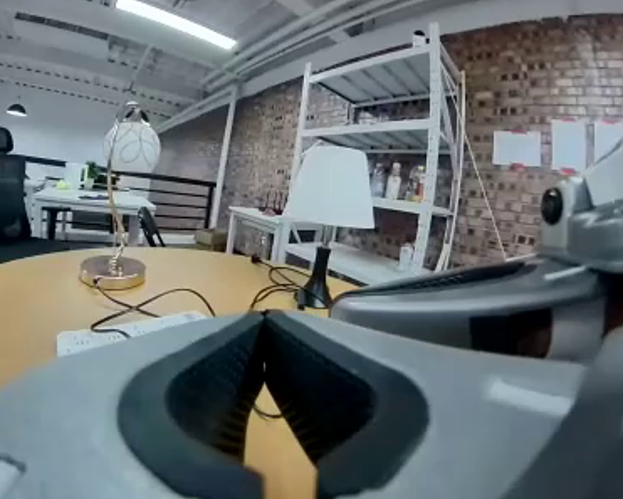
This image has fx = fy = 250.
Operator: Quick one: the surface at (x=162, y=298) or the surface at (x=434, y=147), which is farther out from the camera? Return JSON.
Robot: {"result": "surface at (x=434, y=147)"}
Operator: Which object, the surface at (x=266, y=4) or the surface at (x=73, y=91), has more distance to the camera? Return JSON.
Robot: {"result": "surface at (x=73, y=91)"}
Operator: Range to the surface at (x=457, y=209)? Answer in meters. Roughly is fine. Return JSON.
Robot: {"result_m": 1.7}
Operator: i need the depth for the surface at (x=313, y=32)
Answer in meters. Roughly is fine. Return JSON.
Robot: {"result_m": 1.9}
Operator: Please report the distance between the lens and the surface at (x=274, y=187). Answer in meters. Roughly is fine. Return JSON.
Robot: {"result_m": 2.9}
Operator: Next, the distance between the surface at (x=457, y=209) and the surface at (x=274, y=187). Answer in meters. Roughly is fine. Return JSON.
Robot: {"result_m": 2.0}
